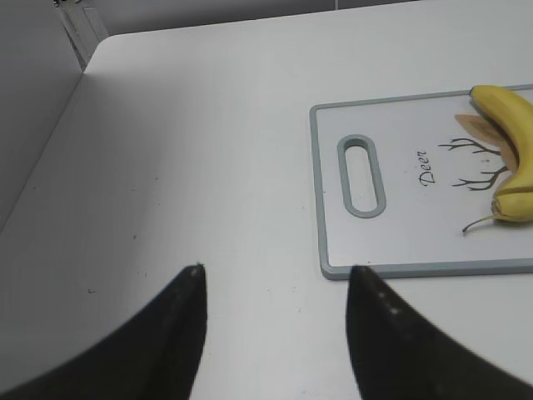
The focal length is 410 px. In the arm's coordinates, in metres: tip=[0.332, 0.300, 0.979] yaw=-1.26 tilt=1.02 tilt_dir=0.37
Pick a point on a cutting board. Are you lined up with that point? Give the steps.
Cutting board: pixel (398, 191)
Spot straight below the gripper: below the picture
Gap right in the picture ≈ 0.104 m
Gap up in the picture ≈ 0.190 m
Picture right, in the arm's axes = (cos(yaw), sin(yaw)) = (cos(-1.26), sin(-1.26)) = (0.306, -0.952)
Picture up, in the arm's axes = (-sin(yaw), cos(yaw)) = (0.952, 0.306)
Move = gap right × picture right + gap up × picture up = 0.104 × (0.306, -0.952) + 0.190 × (0.952, 0.306) = (0.213, -0.041) m
Goal = tip + move = (0.332, 0.300) + (0.213, -0.041) = (0.545, 0.259) m
Length of the move = √(0.213² + (-0.041)²) = 0.217 m
Lined up (within 0.02 m)? 0.217 ≥ 0.02, so no
